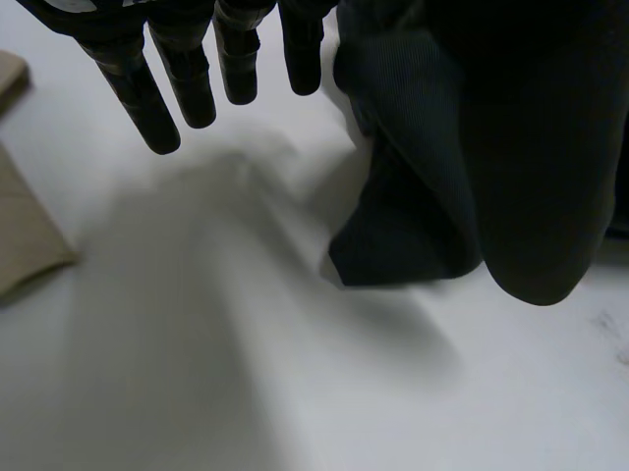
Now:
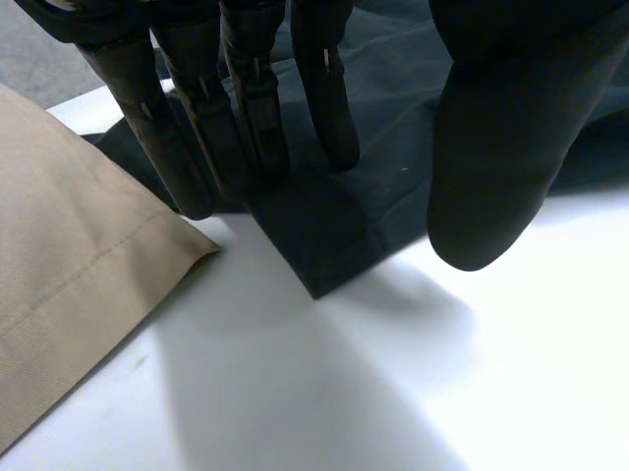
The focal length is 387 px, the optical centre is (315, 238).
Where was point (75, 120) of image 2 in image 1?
out of view
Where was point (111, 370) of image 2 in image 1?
out of view
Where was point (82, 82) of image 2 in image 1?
out of view
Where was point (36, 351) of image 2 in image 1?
out of view
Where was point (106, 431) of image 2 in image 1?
out of view
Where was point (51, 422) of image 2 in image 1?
out of view
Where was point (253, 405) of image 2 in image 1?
out of view
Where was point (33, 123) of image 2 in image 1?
out of view
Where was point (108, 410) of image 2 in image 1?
out of view
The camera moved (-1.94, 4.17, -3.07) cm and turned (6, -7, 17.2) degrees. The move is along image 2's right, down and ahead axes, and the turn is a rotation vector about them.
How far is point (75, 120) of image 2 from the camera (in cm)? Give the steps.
Match in image 1: out of view, so can't triangulate
Depth ≈ 46.5 cm
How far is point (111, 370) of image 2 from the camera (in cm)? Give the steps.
Match in image 1: out of view, so can't triangulate
Depth ≈ 14.5 cm
